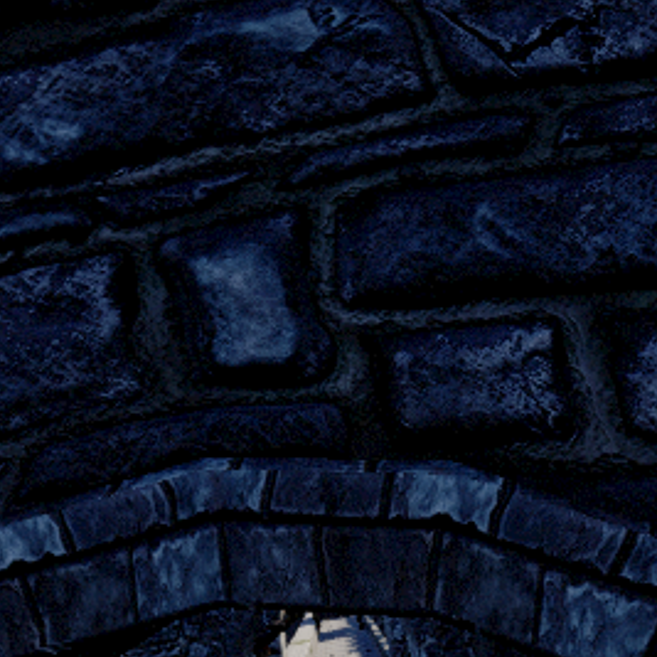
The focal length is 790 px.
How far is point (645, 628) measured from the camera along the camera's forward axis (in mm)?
1623

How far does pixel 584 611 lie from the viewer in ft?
5.35

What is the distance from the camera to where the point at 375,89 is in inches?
81.9

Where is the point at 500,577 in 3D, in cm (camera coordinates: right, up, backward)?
(34, -50, -165)

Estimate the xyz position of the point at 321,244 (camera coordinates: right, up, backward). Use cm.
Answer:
(-3, 21, -196)

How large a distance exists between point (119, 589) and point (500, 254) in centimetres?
116

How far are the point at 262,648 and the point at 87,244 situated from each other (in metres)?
13.7

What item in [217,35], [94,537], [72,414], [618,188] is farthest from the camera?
[217,35]

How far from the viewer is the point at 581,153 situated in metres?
2.02

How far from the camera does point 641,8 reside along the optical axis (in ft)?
7.02

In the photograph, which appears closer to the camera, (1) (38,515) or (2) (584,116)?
(1) (38,515)

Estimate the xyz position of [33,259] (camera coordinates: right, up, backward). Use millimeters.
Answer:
(-766, 179, -1950)

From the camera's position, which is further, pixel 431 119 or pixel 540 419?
pixel 431 119

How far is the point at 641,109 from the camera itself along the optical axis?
2.06 meters

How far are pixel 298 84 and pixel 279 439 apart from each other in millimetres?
936

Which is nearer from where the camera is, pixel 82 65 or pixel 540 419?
pixel 540 419

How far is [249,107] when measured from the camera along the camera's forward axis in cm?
207

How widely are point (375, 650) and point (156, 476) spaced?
4036cm

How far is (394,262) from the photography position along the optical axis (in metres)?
1.94

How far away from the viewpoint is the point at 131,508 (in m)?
1.68

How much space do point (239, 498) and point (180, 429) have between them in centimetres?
24

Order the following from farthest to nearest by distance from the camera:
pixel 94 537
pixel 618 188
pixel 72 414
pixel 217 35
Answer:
pixel 217 35, pixel 618 188, pixel 72 414, pixel 94 537

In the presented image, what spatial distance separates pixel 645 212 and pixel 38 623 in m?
1.67
